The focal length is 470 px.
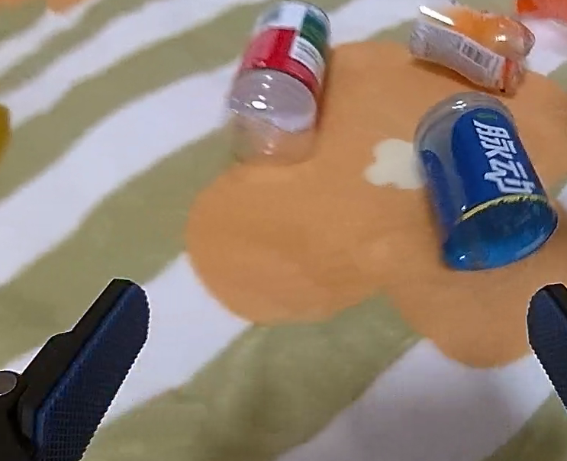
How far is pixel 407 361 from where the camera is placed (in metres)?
0.25

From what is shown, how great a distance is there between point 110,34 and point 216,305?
0.32 metres

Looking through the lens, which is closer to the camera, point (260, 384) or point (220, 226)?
point (260, 384)

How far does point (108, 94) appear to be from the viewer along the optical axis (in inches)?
15.53

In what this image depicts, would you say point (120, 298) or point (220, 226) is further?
point (220, 226)

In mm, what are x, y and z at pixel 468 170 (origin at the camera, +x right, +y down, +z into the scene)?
(94, -29, 225)

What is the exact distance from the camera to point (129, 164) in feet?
1.16

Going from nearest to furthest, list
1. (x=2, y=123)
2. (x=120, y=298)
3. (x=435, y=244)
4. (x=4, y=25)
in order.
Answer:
(x=120, y=298)
(x=435, y=244)
(x=2, y=123)
(x=4, y=25)

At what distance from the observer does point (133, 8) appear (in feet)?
1.49

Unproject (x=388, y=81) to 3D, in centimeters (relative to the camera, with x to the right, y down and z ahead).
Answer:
(8.4, -12.0, 35.9)

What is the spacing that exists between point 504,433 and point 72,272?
292 mm

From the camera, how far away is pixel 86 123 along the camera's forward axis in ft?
1.25

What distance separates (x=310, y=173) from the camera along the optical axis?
32.6cm

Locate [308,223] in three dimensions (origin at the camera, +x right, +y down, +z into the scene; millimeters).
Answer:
(16, -5, 308)

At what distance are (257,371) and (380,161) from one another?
166mm

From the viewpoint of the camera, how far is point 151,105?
0.38 m

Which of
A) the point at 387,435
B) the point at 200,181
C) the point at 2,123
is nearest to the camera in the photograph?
the point at 387,435

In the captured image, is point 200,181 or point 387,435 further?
point 200,181

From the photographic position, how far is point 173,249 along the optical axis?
311 mm

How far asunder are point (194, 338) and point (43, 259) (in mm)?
141

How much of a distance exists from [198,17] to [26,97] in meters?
0.20

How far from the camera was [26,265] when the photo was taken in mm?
322

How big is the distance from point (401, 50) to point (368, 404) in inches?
11.38
